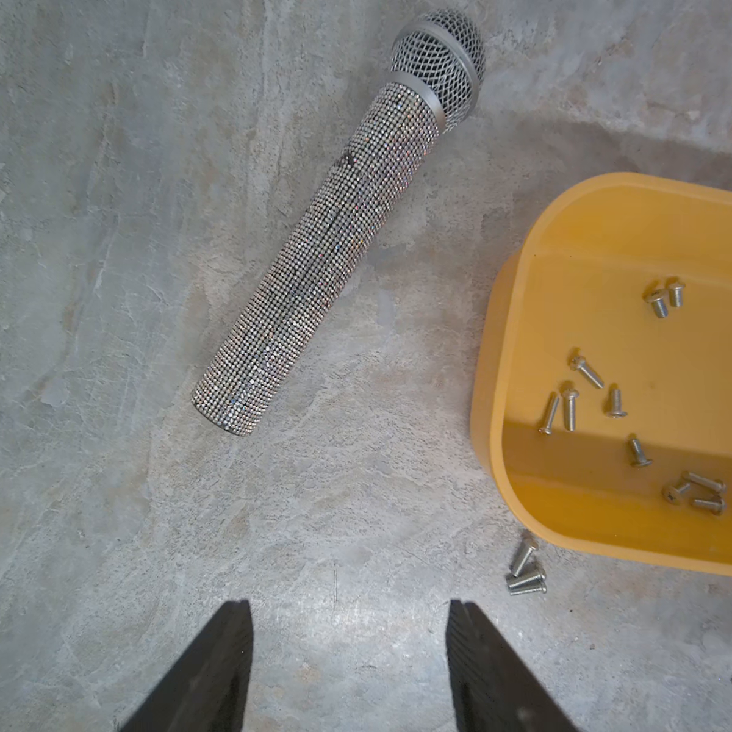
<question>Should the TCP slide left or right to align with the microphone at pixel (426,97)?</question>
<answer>Right.</answer>
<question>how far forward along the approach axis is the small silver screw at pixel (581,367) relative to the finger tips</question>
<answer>16.0 centimetres.</answer>
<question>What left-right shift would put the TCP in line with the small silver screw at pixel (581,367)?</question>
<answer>Right 13.6 centimetres.</answer>
